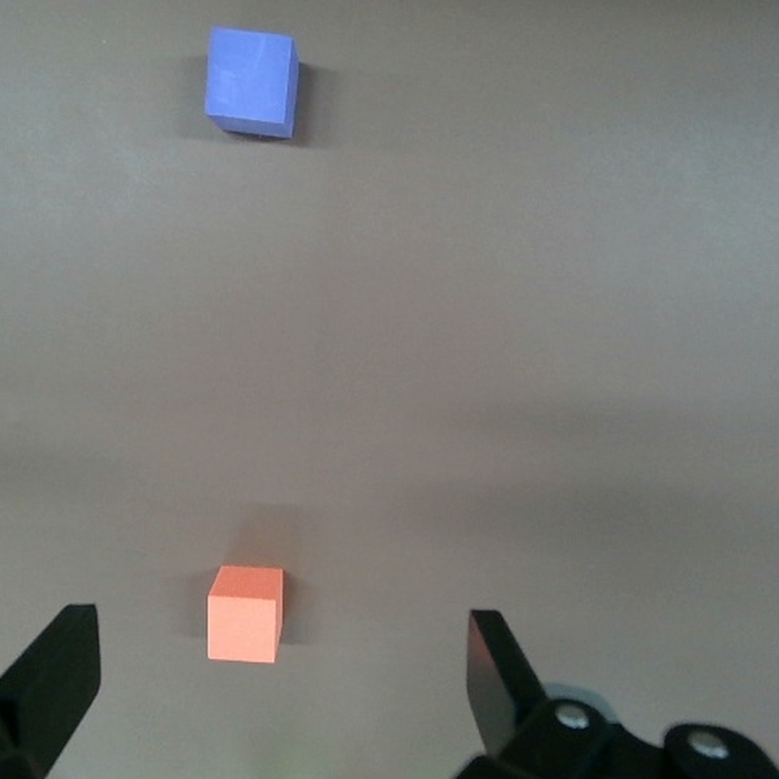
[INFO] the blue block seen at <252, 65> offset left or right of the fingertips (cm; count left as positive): 4.3
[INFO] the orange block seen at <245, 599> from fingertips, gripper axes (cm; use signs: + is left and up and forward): [6.0, -16.6, 37.0]
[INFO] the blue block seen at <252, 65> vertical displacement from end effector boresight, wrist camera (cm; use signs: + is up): 26.2
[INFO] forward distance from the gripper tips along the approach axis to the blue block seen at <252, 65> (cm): 32.3
